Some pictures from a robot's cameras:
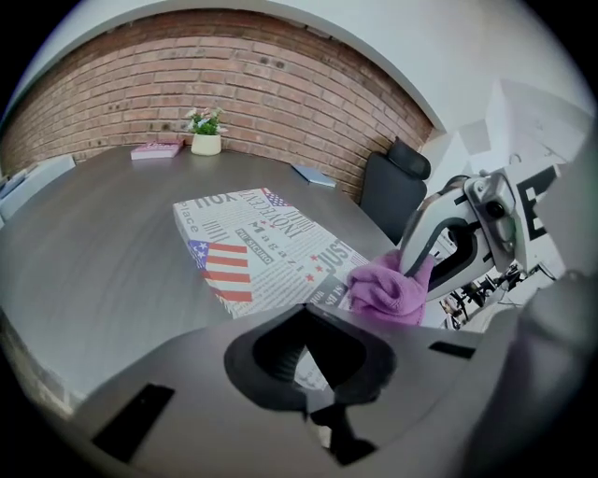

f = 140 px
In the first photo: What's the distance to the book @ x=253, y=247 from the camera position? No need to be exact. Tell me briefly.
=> Around 147 millimetres.
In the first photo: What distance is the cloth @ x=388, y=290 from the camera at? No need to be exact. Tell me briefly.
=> 104 millimetres from the camera.
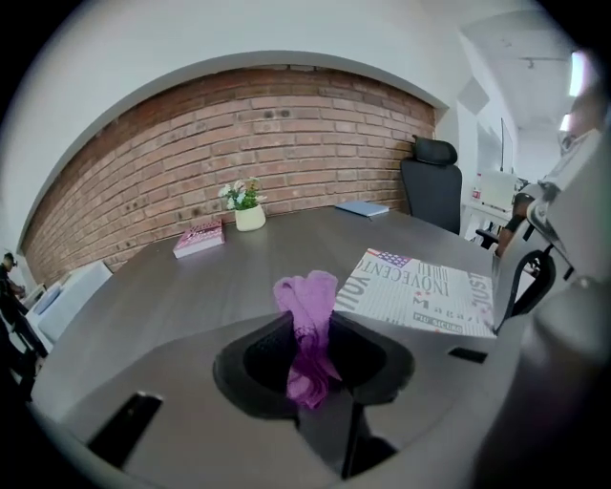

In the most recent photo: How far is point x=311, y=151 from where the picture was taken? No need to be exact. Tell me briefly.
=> 587 millimetres or so.
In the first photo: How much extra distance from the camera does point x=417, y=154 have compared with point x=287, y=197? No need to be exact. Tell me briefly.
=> Roughly 293 millimetres farther from the camera.
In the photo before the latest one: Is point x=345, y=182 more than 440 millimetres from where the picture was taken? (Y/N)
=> Y
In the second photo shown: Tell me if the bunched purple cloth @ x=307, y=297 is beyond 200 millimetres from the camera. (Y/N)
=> N
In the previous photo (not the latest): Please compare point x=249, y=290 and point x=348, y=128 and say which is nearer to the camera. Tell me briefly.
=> Point x=249, y=290, by the look of it.
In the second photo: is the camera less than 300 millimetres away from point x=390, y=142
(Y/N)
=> N
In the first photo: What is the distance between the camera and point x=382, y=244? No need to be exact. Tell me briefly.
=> Looks like 346 millimetres.
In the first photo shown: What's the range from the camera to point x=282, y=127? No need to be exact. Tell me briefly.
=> 564 millimetres from the camera.
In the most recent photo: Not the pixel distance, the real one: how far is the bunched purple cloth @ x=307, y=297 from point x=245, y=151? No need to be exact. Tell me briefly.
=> I get 643 millimetres.
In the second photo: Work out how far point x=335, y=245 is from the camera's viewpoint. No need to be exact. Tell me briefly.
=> Approximately 350 millimetres.
